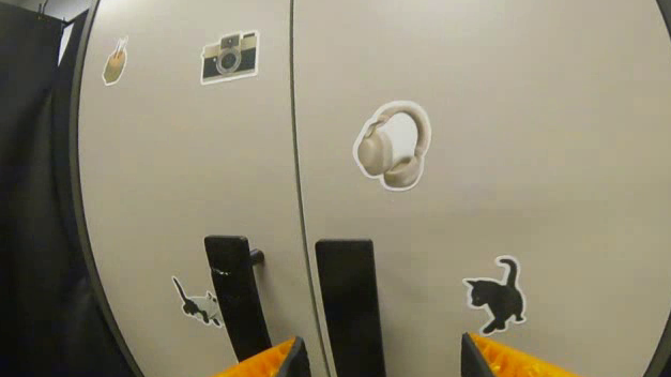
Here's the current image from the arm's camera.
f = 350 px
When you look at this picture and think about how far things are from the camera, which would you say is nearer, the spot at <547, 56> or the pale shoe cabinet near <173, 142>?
spot at <547, 56>
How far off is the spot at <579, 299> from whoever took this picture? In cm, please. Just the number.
17.3
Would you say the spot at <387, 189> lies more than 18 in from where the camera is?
no
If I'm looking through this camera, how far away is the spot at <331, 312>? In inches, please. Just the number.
7.1
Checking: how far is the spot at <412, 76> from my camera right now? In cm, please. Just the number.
18.9
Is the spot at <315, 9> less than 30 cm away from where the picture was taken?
yes
